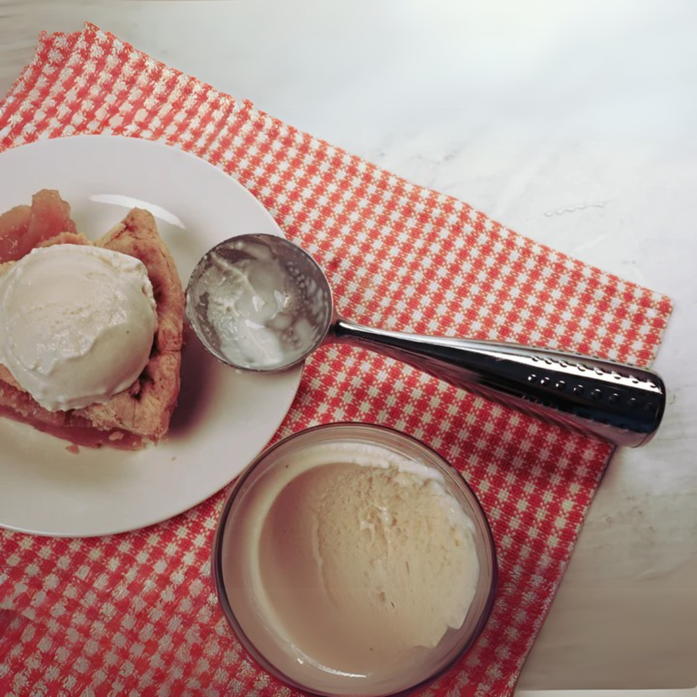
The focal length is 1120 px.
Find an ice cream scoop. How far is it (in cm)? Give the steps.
Location: (298, 318)
Endpoints: (190, 283), (661, 415)
Size in pixels = √((661 − 190)² + (415 − 283)²) = 489 px
True size ≈ 20.0 cm
Distance = focal length × true size ÷ size in pixels = 1120 × 20.0 ÷ 489 = 45.8 cm
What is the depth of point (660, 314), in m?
0.481
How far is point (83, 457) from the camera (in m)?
0.467
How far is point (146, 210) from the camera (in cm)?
47.9
